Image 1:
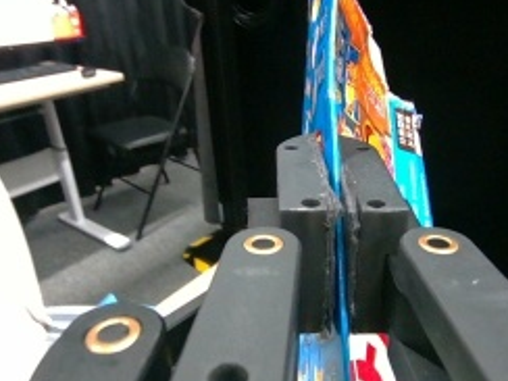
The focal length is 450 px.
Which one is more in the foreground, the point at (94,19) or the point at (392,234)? The point at (392,234).
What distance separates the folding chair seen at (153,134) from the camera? 2.1 metres.
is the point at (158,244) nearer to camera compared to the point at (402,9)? No.
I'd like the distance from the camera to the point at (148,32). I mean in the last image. 2.4 metres.
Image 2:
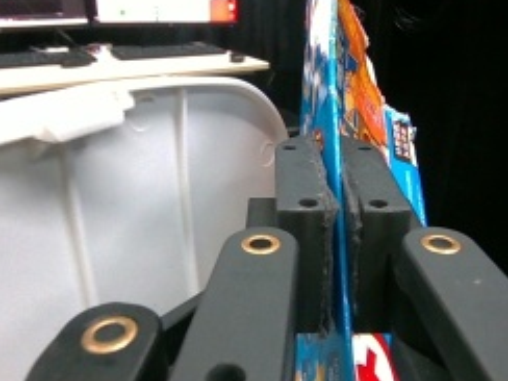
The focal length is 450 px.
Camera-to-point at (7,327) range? 0.1 metres.
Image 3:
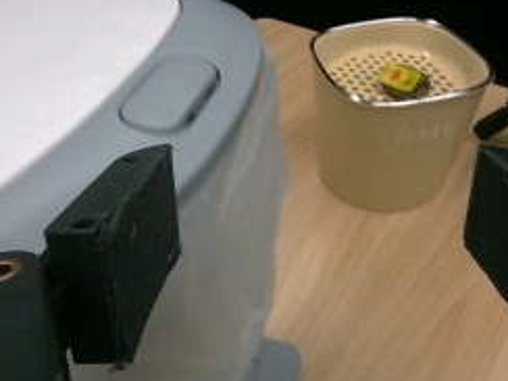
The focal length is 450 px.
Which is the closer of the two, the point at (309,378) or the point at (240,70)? The point at (240,70).
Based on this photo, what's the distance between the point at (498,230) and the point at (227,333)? 0.1 metres.
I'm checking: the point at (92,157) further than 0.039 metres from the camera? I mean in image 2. Yes.
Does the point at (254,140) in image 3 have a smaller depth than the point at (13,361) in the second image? No.
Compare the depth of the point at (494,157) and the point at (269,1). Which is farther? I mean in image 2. The point at (269,1).
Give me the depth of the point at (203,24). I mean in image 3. 0.2 metres.
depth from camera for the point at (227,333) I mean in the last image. 0.2 metres.
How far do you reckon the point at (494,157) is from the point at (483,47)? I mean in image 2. 0.3 metres.
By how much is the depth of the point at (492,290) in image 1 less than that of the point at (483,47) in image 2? 1.1 metres.
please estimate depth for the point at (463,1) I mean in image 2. 1.2 metres.
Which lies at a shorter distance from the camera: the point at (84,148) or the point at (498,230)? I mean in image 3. The point at (498,230).
